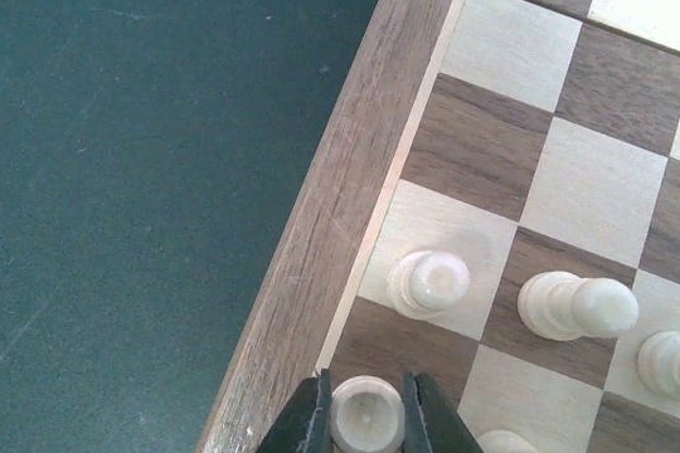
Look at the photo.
### Give the distance from the end effector fingertips to the pawn at (564,306). (in mm) Number only.
44

### Give the distance from the end effector fingertips to the checkered board at (581,149). (in mm) Number only.
81

